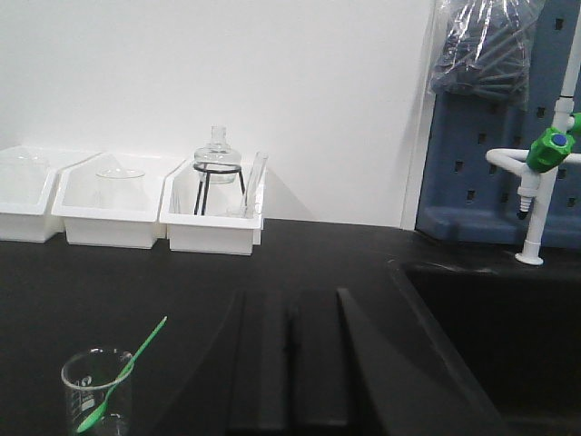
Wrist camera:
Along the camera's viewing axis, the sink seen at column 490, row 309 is 75.2 cm out.
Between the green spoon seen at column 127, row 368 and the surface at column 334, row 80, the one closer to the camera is the green spoon seen at column 127, row 368.
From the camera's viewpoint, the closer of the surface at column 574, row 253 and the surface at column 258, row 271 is the surface at column 258, row 271.
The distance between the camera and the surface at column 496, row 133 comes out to 86.1 cm.
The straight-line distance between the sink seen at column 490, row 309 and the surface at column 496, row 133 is 33.4 cm.
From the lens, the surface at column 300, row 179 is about 90.5 cm away.
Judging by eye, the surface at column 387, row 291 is 63.6 cm from the camera.
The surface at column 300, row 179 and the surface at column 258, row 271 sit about 29.1 cm from each other.
